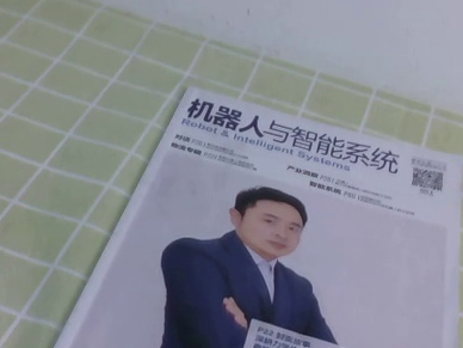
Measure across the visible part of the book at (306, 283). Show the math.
Real size ≈ 21.3 cm
Edge pixels: (119, 222), (458, 333)
Size in pixels = √((458 - 119)² + (333 - 222)²) = 357 px
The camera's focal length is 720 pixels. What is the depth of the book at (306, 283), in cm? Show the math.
Distance = focal length × real size / size in pixels = 720 × 21.3 / 357 = 43.0 cm
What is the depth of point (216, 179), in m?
0.488
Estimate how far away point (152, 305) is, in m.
0.412
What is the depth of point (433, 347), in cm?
41.8
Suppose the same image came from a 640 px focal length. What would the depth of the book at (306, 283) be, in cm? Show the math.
Distance = focal length × real size / size in pixels = 640 × 21.3 / 357 = 38.2 cm
